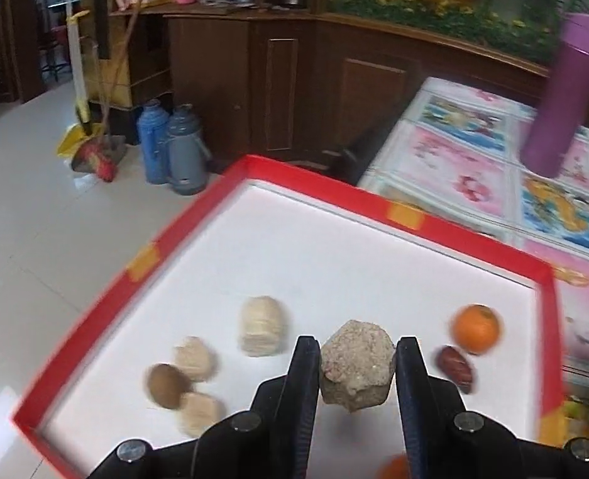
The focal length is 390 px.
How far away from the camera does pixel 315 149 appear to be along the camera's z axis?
5.447ft

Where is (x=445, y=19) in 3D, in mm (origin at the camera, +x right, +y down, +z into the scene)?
(498, -781, 1130)

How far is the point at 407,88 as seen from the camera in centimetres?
129.7

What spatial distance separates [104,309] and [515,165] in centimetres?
47.3

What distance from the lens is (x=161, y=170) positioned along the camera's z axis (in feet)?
5.445

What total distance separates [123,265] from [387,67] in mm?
1203

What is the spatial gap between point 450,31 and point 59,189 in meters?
1.881

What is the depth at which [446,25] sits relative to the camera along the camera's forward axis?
1135 millimetres

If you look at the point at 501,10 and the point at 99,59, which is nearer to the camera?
the point at 501,10

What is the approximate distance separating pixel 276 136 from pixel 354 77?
420 millimetres

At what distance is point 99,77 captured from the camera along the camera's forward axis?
1805mm

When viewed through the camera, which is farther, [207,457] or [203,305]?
[203,305]

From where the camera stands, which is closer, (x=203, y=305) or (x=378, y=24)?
(x=203, y=305)

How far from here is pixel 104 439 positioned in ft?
0.549

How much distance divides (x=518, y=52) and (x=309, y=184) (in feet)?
4.047

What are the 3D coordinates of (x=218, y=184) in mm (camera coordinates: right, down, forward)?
(-58, -41, 289)

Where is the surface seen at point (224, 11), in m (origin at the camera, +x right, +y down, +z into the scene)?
(-0.302, -0.867, 1.292)

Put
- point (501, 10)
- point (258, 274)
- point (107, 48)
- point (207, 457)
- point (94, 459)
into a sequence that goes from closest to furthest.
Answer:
point (207, 457) < point (94, 459) < point (258, 274) < point (501, 10) < point (107, 48)

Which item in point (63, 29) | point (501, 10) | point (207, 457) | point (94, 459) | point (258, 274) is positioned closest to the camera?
point (207, 457)

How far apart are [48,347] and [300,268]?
1198 millimetres

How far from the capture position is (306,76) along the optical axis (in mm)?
1450

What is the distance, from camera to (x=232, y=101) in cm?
149.3

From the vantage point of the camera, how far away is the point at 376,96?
1376 mm
